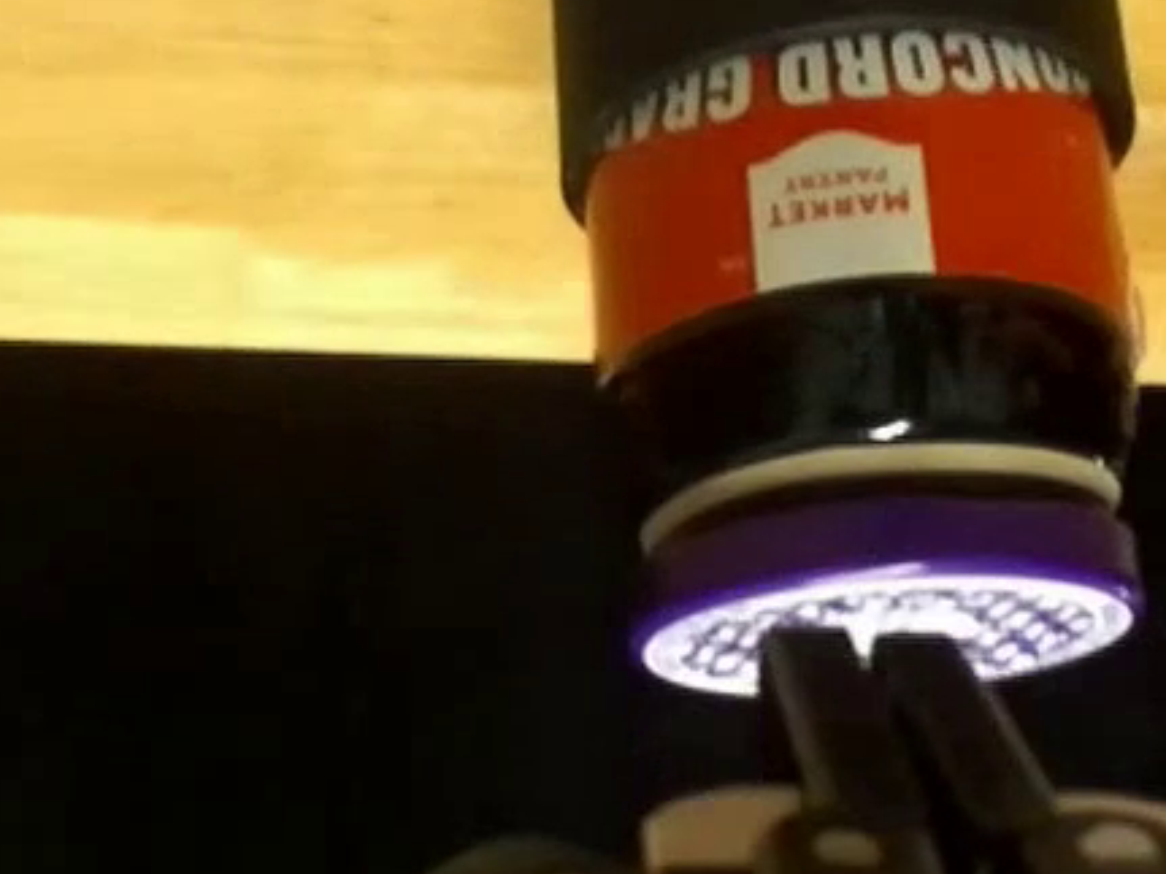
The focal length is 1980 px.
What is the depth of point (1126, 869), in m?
0.127
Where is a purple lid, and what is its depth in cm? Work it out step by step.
Location: (996, 575)
Edge pixels: (645, 603), (1134, 571)
Span in pixels = sqrt((1134 - 645)^2 + (603 - 571)^2) = 490 px
Real span: about 5.9 cm
Distance = focal length * real span / span in pixels = 1980 * 5.9 / 490 = 23.8 cm
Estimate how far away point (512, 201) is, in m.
0.441
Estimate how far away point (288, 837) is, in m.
0.696
